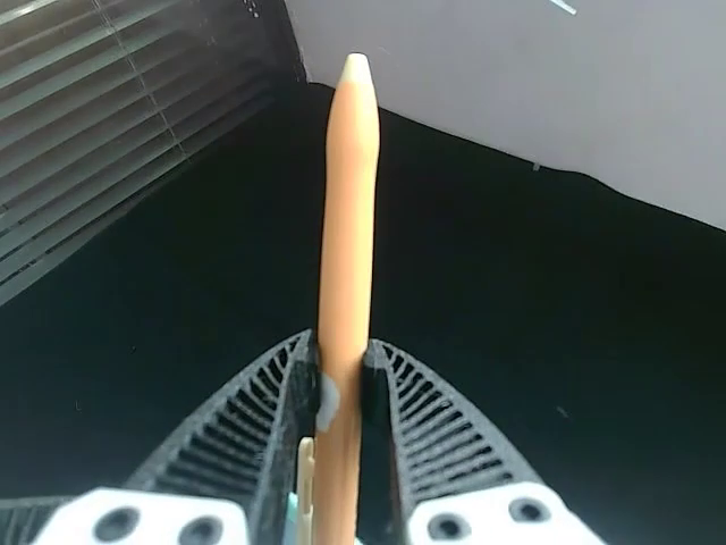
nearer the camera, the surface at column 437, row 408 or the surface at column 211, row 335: The surface at column 437, row 408.
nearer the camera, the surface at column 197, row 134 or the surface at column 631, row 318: The surface at column 631, row 318.
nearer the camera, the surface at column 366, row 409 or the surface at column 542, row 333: The surface at column 366, row 409.
